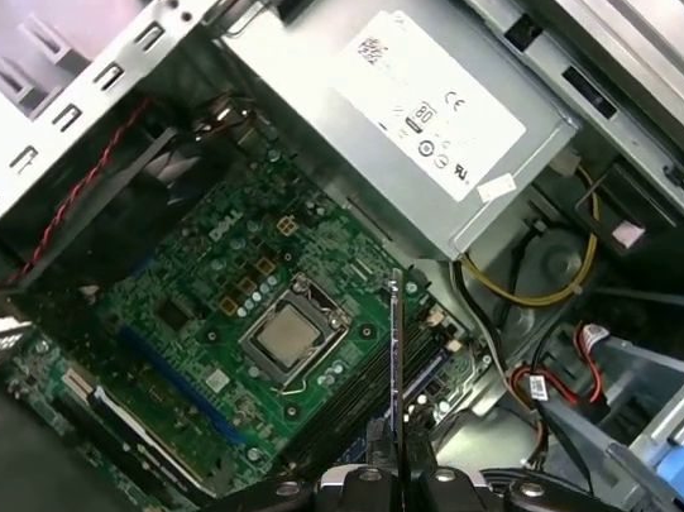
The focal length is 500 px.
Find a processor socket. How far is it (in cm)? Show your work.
Pixel: (305, 324)
Edge pixels: (262, 368), (328, 297)
Size in the image = √((328 - 262)² + (368 - 297)²) = 97 px
Real size ≈ 6.6 cm
Depth = focal length × real size / size in the image = 500 × 6.6 / 97 = 34.0 cm
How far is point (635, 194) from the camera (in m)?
0.210
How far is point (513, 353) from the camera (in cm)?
35.7
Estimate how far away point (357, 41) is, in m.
0.207
